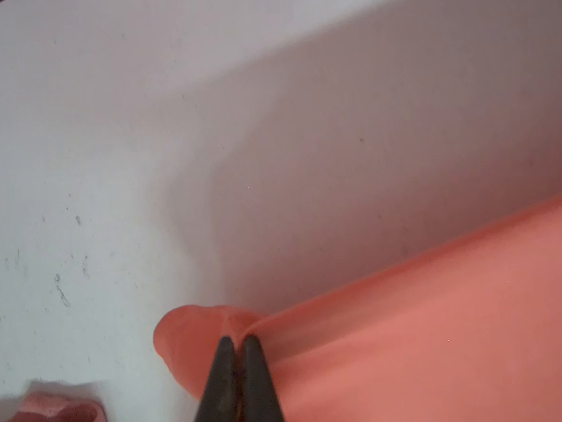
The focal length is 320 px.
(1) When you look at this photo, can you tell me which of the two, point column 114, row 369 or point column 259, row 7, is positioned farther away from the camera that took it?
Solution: point column 114, row 369
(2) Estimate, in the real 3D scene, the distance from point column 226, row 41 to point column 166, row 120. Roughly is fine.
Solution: approx. 61 mm
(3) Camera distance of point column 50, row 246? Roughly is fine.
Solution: approx. 217 mm
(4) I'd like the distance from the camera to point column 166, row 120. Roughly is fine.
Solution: approx. 201 mm
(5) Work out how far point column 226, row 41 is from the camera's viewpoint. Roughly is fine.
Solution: approx. 193 mm
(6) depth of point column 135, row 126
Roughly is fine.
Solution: approx. 203 mm
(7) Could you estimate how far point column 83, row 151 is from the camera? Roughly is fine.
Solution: approx. 208 mm
